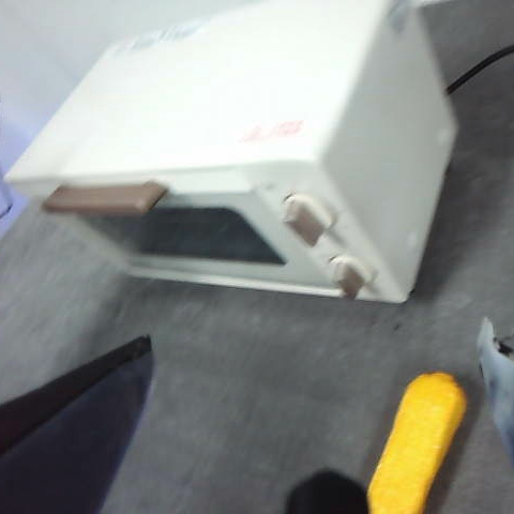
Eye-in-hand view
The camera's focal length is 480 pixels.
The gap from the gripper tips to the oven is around 21.4cm.
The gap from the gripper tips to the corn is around 23.5cm.
